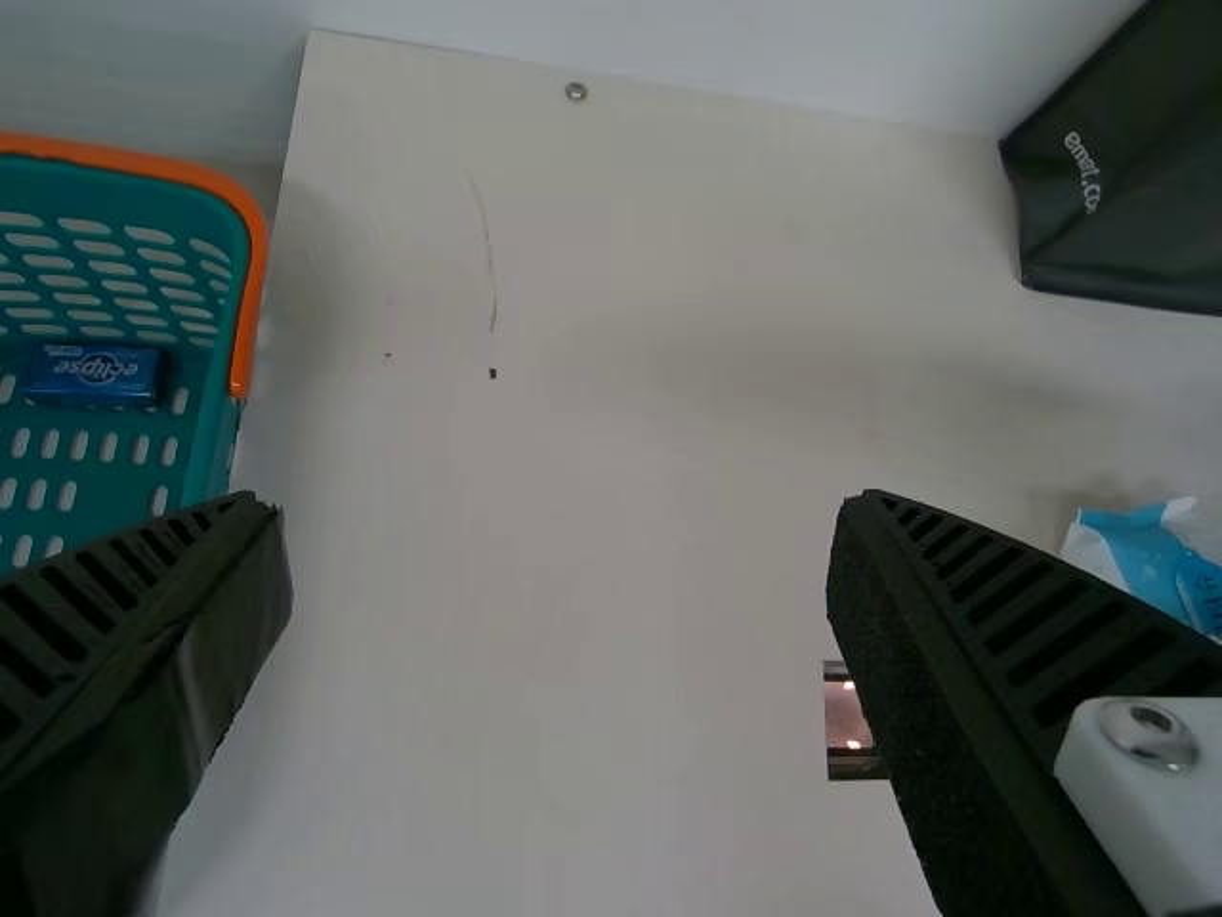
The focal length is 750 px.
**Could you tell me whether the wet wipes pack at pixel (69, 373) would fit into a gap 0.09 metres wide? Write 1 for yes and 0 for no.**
1

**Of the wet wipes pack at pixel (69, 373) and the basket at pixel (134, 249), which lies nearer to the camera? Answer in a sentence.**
Between the wet wipes pack at pixel (69, 373) and the basket at pixel (134, 249), the one that comes first in depth is the basket.

